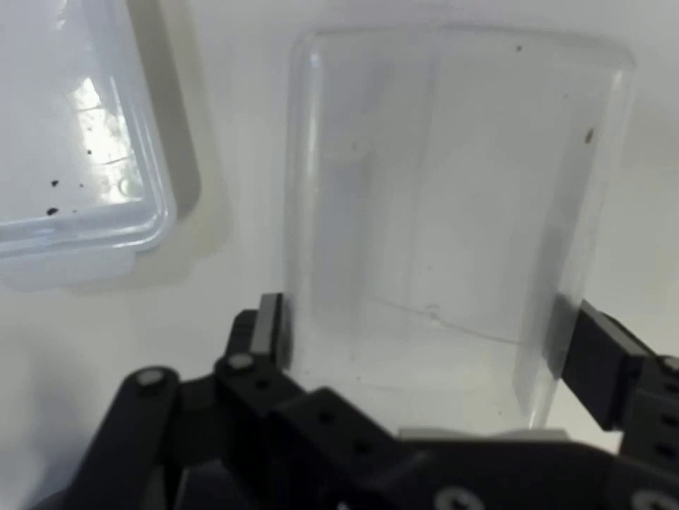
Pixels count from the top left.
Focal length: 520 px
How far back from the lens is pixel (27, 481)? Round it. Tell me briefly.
Pixel (27, 481) sits about 0.28 metres away.

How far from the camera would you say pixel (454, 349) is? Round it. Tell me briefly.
Close to 0.19 metres.

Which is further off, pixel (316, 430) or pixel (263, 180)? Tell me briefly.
Looks like pixel (263, 180).

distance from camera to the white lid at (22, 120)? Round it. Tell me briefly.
The depth is 0.21 metres.

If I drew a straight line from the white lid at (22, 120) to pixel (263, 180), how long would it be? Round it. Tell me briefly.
About 0.10 metres apart.

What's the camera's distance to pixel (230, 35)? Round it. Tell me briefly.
Around 0.20 metres.

